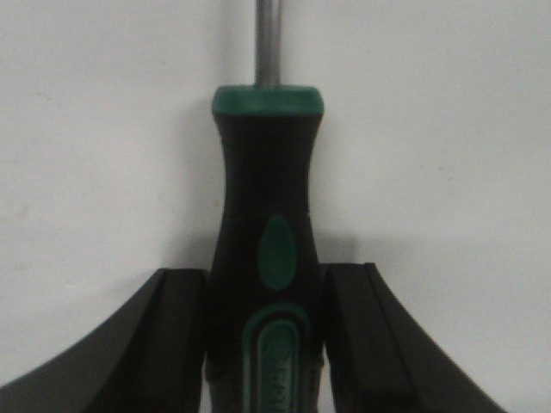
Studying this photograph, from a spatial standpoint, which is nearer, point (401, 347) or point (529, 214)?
point (401, 347)

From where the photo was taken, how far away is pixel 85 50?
0.10 m

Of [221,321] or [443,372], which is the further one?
[221,321]

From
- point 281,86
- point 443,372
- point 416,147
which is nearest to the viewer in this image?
point 443,372

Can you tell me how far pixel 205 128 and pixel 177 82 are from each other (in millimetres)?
13

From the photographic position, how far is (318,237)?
0.12 m

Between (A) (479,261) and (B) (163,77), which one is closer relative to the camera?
(B) (163,77)

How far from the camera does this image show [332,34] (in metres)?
0.11

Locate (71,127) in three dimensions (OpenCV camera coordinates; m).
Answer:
(-0.049, -0.015, 0.107)

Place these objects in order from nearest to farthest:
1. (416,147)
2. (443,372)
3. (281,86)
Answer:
(443,372) < (281,86) < (416,147)

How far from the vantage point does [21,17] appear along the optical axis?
10.0 centimetres

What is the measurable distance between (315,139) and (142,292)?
5.5 cm

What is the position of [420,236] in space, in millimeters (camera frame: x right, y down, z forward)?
(44, 14, 121)

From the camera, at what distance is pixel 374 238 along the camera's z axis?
0.393 ft

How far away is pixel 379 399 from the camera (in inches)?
2.65

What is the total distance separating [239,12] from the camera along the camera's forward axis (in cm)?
10.2

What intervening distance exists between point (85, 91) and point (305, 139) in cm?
5.6

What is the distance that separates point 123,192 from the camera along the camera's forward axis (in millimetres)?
112

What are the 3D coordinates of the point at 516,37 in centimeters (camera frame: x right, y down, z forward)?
(6.5, -3.9, 11.0)

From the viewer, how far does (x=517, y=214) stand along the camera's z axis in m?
0.12

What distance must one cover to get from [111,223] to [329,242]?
5.9cm

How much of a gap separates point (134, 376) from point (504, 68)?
0.11m

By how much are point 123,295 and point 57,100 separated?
0.05 metres
